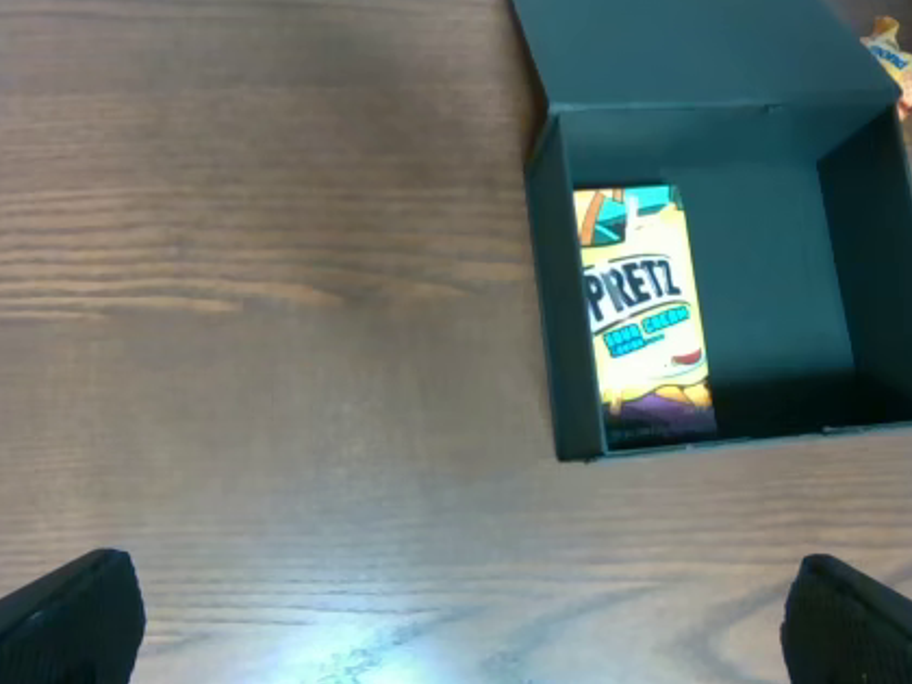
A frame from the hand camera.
Measure the sideways offset of the box at (719,92) from the jaws.
A: right 143 mm B: left 143 mm
A

State the up/down offset of the box at (719,92) from the gripper's pointing line in the end effector's frame.
A: down 26 mm B: up 26 mm
B

Along the direction of approach, how far does the box at (719,92) lie ahead of the tips?
A: 333 mm B: 32 mm C: 71 mm D: 153 mm
A

